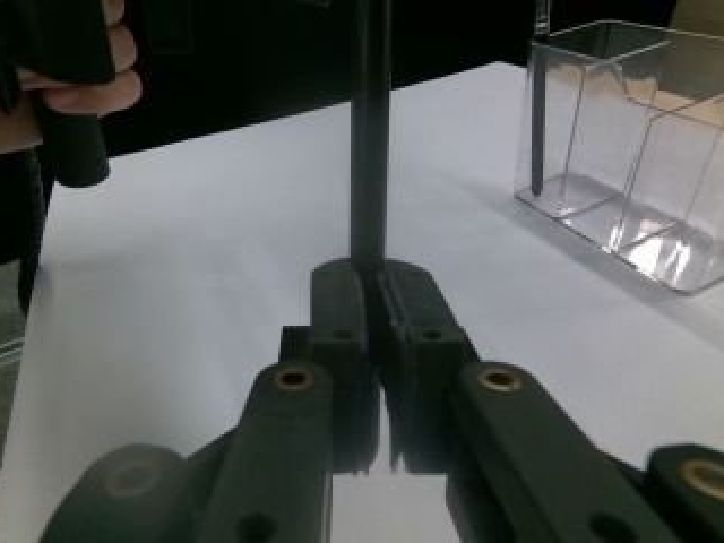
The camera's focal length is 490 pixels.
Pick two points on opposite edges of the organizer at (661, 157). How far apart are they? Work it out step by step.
Real size ≈ 12.7 cm
Opposite edges: (641, 271), (679, 32)
Apparent size = √((679 − 641)² + (271 − 32)²) = 242 px
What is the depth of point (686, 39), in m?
0.253
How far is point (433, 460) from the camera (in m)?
0.075
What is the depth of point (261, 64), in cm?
78.8
